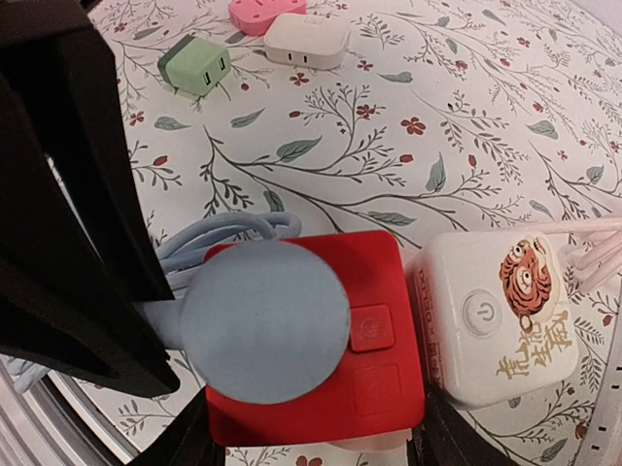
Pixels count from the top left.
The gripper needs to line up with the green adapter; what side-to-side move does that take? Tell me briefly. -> Should be 86 mm left.
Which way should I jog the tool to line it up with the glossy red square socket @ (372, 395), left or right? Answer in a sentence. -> That's right.
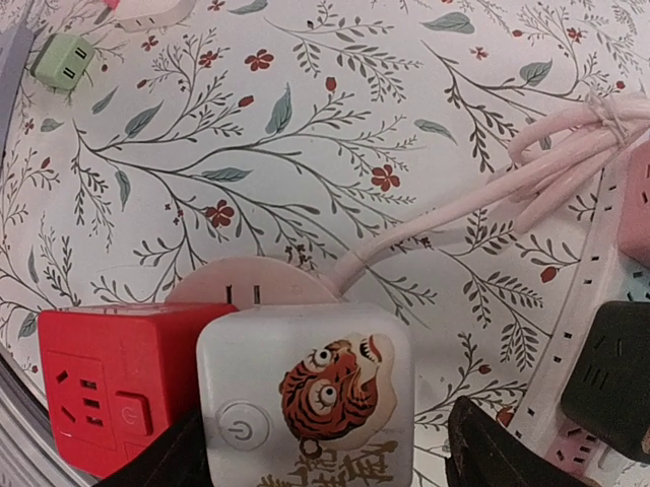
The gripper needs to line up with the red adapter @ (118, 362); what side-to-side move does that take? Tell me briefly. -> Should be 61 mm left.
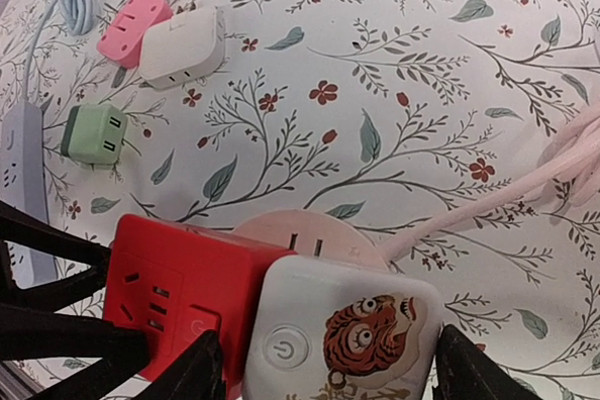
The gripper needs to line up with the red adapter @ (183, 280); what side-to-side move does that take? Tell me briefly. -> Should be 47 mm left.
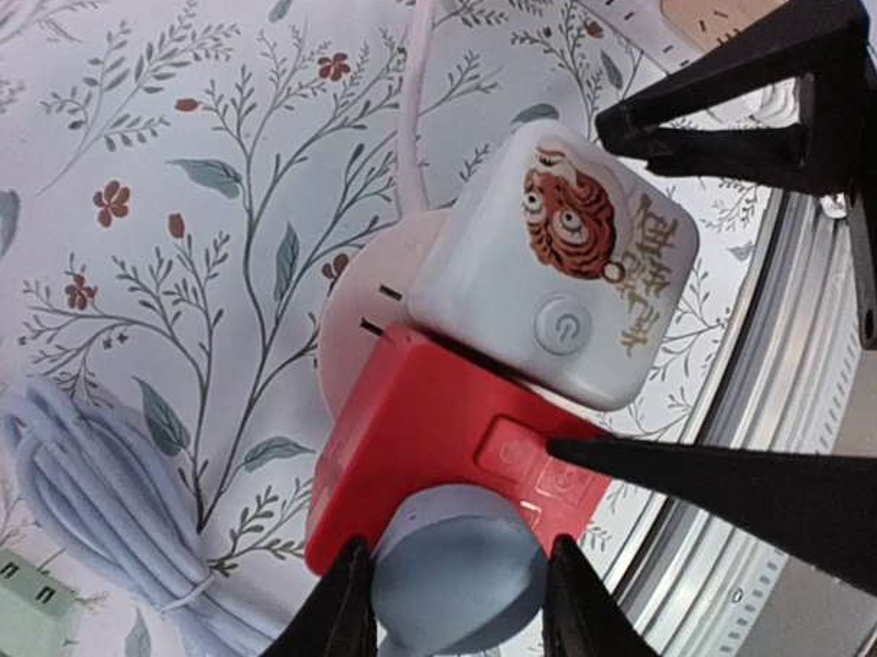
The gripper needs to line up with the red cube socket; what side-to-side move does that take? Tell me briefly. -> Should be 6 mm left.
